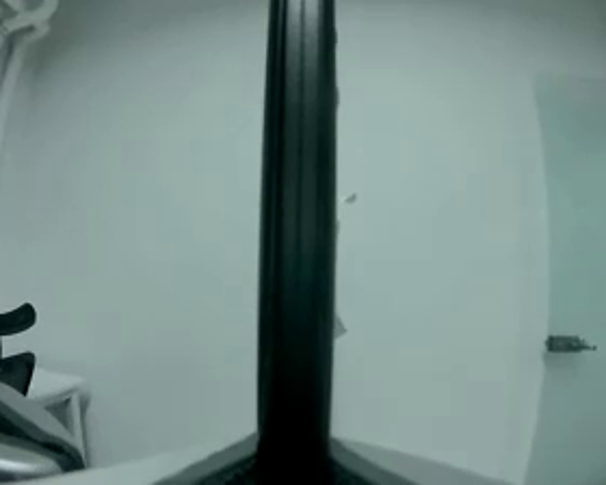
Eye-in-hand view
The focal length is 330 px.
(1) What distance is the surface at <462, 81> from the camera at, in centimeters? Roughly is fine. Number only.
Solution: 150
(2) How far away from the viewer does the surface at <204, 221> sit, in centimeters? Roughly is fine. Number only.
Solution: 152
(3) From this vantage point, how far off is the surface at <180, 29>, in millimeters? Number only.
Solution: 1658
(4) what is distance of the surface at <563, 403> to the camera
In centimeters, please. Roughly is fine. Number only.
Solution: 124
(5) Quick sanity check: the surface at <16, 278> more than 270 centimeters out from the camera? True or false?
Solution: false
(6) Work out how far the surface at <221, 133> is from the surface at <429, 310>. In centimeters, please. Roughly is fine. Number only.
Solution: 129
